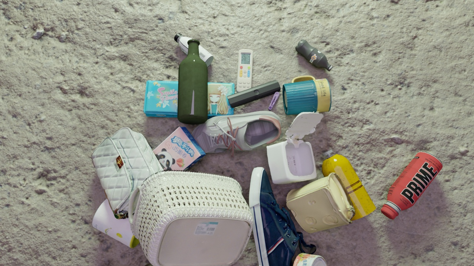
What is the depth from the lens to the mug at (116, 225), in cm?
79.1
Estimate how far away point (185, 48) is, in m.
0.877
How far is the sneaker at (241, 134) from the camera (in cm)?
80.9
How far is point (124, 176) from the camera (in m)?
0.747
